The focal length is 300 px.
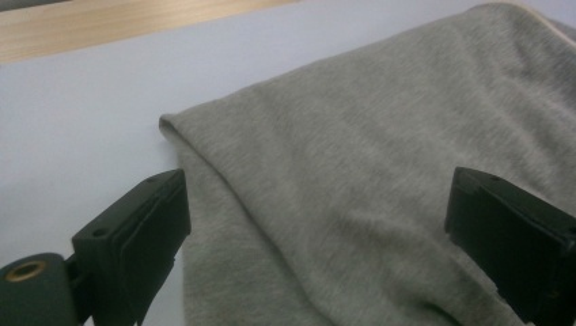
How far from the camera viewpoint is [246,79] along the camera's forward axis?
0.181 meters

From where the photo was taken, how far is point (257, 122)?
0.479 feet

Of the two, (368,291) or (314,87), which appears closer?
(368,291)

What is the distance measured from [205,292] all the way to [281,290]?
2.9 cm

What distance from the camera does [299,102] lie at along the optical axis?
147 millimetres

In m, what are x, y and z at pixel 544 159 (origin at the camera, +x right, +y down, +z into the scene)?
(0.114, -0.002, 0.131)

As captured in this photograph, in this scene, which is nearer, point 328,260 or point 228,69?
point 328,260

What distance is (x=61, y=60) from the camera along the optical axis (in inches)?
7.00

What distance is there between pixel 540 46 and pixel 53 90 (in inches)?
10.66

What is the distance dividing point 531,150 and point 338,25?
0.488 ft

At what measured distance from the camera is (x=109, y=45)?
7.40 inches

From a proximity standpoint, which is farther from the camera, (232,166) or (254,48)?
(254,48)

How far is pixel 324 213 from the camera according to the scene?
11.7cm

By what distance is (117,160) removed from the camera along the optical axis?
0.144 meters

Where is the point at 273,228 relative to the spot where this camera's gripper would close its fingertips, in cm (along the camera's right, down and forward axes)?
(-1.5, 1.9, 0.5)

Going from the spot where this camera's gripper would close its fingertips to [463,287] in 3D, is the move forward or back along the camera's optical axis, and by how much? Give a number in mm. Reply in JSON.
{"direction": "back", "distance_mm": 31}

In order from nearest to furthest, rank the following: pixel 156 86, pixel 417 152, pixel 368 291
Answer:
pixel 368 291 → pixel 417 152 → pixel 156 86

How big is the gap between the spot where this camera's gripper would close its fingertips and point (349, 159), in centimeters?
2.5

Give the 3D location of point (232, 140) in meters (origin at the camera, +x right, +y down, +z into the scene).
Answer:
(-0.025, -0.010, 0.134)

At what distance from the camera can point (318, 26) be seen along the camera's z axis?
216 millimetres

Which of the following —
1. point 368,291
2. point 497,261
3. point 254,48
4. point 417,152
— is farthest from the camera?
point 254,48

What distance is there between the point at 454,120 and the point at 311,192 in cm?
8.4

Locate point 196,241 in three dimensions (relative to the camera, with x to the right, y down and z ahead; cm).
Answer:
(-3.7, 3.1, 11.8)

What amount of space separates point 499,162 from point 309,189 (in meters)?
0.090

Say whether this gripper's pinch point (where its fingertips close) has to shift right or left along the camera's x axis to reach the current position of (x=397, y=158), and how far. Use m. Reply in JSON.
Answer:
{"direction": "right", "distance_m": 0.039}

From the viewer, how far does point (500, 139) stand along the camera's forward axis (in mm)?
138
